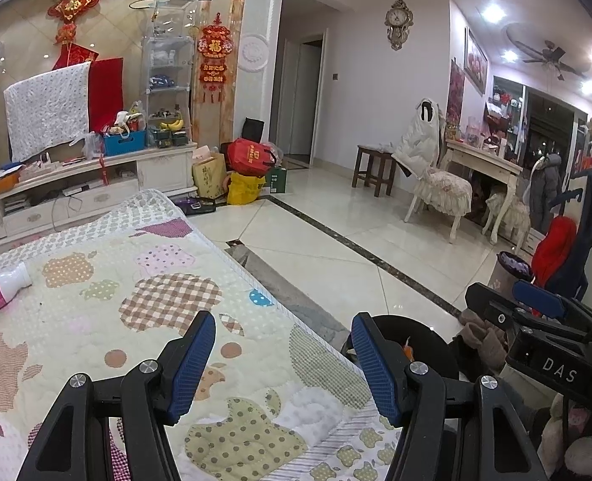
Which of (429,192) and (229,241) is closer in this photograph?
(229,241)

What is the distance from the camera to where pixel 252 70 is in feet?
6.323

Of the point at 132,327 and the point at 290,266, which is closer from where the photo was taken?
the point at 132,327

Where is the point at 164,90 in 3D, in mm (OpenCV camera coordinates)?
(-895, -1064, 1419)

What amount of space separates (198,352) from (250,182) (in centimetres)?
186.2

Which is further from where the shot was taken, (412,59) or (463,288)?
(412,59)

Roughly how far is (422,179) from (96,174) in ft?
7.661

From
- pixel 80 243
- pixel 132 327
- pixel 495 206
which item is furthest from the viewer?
pixel 495 206

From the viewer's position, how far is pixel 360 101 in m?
2.661

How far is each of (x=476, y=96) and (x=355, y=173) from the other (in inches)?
85.49

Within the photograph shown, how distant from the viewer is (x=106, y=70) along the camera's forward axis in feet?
3.866

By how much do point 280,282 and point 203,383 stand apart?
95.4 centimetres

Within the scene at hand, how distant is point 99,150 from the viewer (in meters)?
1.222

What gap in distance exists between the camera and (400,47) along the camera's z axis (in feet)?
6.645

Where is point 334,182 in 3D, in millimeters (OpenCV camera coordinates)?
(436, -653, 2845)

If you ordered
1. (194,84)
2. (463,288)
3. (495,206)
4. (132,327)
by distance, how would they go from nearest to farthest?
(132,327) < (463,288) < (194,84) < (495,206)

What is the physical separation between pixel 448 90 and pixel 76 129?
3.114 metres

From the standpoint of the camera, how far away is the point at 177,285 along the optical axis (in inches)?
12.14

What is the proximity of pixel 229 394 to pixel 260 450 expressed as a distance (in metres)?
0.059

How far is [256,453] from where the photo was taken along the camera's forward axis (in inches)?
5.73

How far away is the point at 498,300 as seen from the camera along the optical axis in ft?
0.393

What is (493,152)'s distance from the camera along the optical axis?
6.391 feet

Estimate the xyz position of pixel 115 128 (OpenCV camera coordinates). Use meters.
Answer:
(-1.124, -0.738, 1.242)
